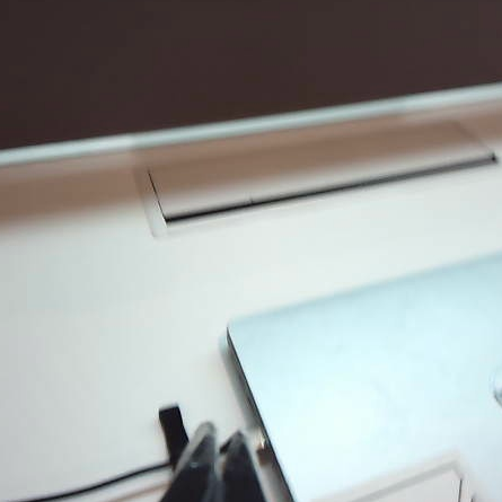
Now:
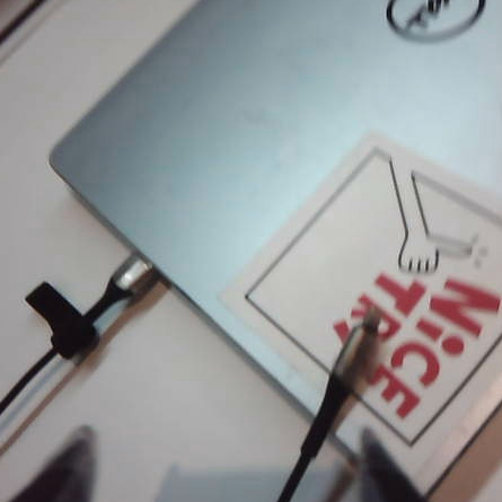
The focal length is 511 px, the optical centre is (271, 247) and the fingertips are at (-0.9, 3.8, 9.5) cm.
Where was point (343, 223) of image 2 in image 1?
out of view
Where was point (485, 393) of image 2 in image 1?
out of view
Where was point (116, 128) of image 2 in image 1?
[283, 333]
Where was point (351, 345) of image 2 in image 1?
out of view
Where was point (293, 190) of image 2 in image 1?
[389, 457]
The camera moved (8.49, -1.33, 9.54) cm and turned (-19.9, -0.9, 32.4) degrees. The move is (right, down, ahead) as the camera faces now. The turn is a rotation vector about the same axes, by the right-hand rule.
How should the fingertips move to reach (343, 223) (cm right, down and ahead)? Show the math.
Match in image 1: out of view, so can't triangulate
Depth ≈ 18.9 cm
Right of the camera = (x - centre x) · depth / focal length = (343 - 271) · 18.9 / 511 = 2.7 cm
Down from the camera = (y - centre y) · depth / focal length = (223 - 247) · 18.9 / 511 = -0.9 cm
Offset = (right, down, depth) - fingertips = (2.7, -0.9, 18.9) - (-0.9, 3.8, 9.5) = (3.6, -4.7, 9.4) cm
Would the fingertips close on that exact spot? no
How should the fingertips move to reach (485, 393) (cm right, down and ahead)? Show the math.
Match in image 1: out of view, so can't triangulate
Depth ≈ 15.1 cm
Right of the camera = (x - centre x) · depth / focal length = (485 - 271) · 15.1 / 511 = 6.3 cm
Down from the camera = (y - centre y) · depth / focal length = (393 - 247) · 15.1 / 511 = 4.3 cm
Offset = (right, down, depth) - fingertips = (6.3, 4.3, 15.1) - (-0.9, 3.8, 9.5) = (7.2, 0.5, 5.6) cm
Would the fingertips close on that exact spot? no
